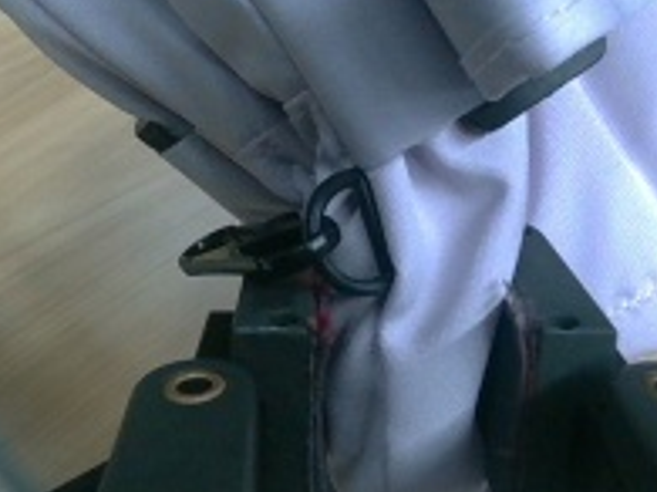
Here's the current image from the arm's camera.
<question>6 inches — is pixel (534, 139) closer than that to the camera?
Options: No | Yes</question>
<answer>Yes</answer>
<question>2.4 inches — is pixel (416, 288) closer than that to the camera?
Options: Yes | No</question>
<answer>No</answer>
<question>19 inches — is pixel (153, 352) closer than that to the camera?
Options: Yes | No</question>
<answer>Yes</answer>
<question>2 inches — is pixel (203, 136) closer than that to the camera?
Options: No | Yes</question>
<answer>No</answer>
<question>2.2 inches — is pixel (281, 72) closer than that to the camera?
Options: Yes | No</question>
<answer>No</answer>
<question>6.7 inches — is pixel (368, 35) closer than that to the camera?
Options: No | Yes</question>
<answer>Yes</answer>
